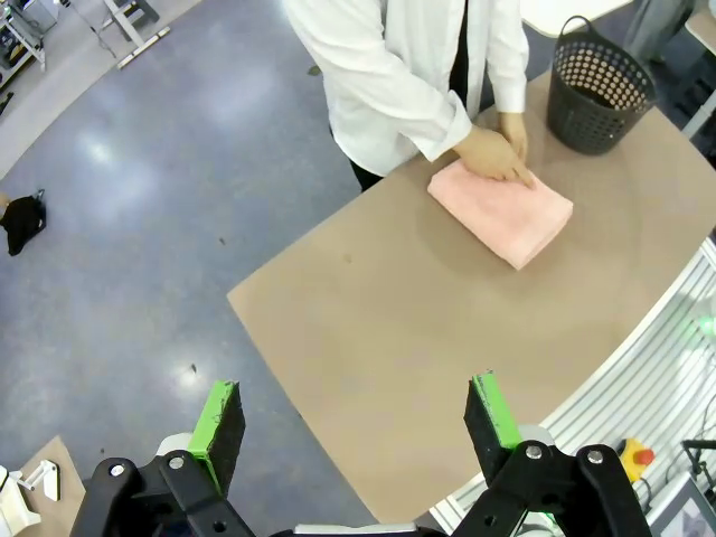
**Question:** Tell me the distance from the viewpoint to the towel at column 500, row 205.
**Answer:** around 29.8in

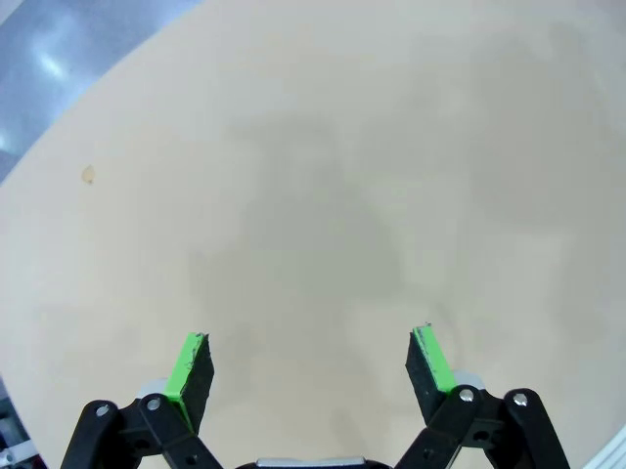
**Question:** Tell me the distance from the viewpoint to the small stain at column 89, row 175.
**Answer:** around 11.4in

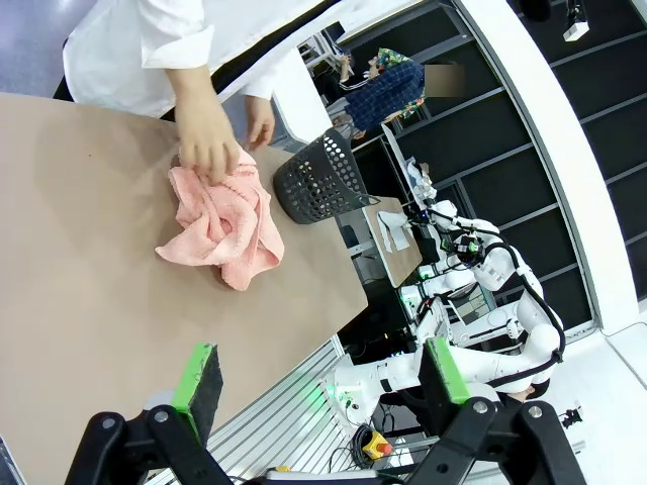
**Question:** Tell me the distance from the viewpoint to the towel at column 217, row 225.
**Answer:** around 24.4in

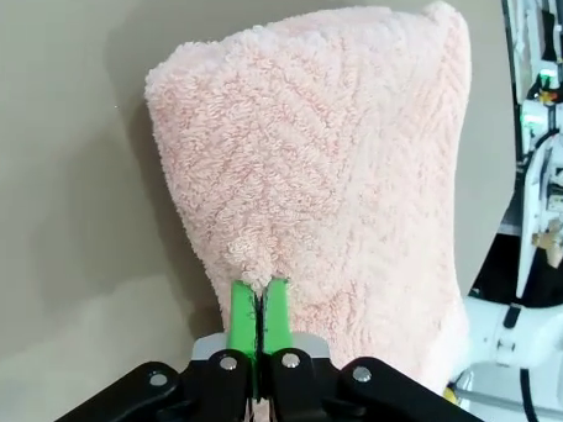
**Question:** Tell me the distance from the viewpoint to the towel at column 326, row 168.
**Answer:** around 6.0in

